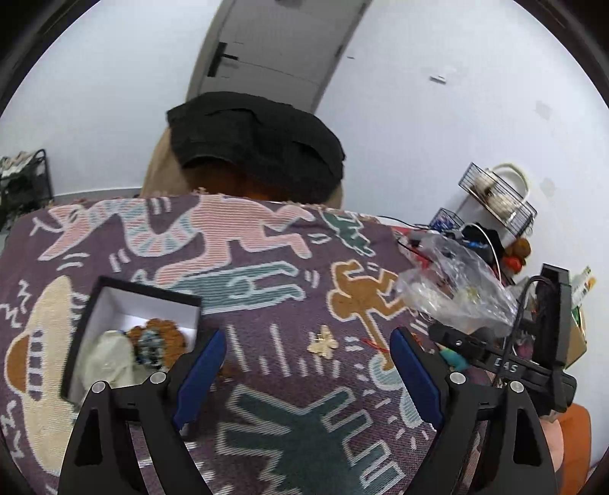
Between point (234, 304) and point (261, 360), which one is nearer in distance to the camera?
point (261, 360)

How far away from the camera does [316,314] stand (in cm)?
29.1

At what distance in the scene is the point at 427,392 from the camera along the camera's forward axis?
70 mm

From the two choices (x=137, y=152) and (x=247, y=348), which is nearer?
(x=247, y=348)

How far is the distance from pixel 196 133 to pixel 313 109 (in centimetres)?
137.2

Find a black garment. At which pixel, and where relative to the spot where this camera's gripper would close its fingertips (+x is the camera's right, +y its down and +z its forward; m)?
[255, 144], offset (-0.121, -0.318, 0.363)

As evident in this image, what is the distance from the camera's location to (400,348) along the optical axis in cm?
9.9

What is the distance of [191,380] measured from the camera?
0.238 ft

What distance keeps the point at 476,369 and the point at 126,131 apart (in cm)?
185.8

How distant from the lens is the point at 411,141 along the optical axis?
2.871ft

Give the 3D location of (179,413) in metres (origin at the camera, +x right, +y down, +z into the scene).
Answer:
(-0.042, 0.050, 0.058)

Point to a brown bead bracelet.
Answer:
(174, 346)

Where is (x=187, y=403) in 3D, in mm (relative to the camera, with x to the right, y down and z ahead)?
(-43, 50, 66)

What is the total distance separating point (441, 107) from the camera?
703 mm

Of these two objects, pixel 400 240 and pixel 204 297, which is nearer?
pixel 204 297

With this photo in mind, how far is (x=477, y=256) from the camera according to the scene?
1.215ft

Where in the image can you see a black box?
[113,293]

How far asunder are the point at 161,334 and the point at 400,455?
10.70 inches

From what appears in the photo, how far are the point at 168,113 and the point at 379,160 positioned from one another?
0.96m

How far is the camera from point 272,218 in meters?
0.38
